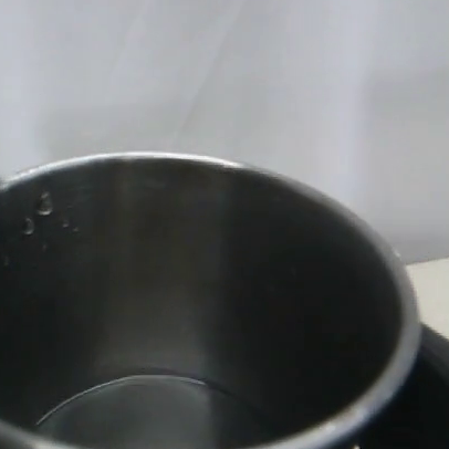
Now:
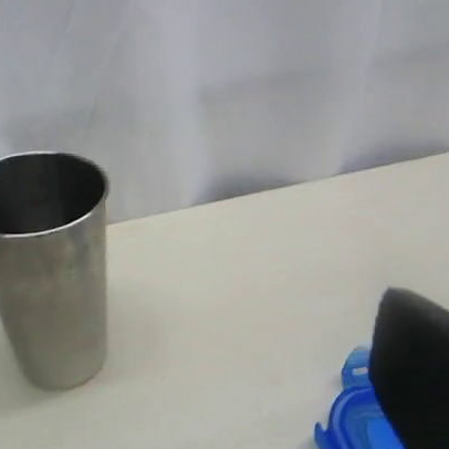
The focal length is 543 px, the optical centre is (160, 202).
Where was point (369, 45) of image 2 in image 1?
out of view
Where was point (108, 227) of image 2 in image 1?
hidden
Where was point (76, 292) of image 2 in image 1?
out of view
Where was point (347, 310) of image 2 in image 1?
out of view
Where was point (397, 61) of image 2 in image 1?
out of view
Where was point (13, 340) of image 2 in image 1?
out of view
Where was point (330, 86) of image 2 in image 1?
out of view
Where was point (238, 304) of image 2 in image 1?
out of view
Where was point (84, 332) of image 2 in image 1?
out of view
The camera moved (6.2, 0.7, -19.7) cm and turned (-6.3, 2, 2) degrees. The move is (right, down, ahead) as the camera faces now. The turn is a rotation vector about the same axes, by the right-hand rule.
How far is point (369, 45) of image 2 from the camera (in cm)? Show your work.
Same point in image 1: out of view, so can't triangulate
Depth by eye ≈ 52.4 cm
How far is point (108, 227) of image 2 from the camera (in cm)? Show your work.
Same point in image 1: hidden, so can't triangulate
Depth by eye ≈ 51.8 cm
